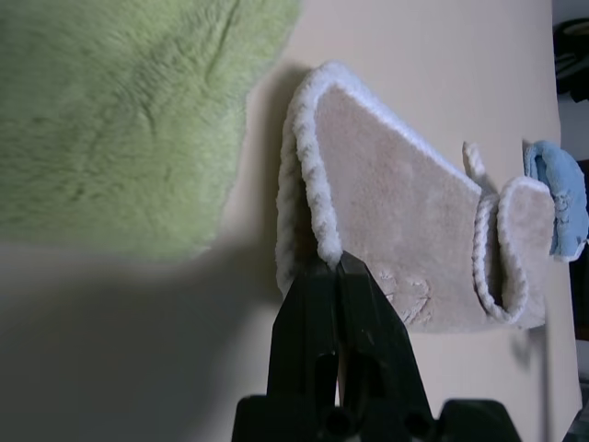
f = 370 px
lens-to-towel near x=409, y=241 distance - 18.8 cm
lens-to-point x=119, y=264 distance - 10.6 cm
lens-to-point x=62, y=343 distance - 9.4 cm
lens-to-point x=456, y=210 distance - 23.9 cm
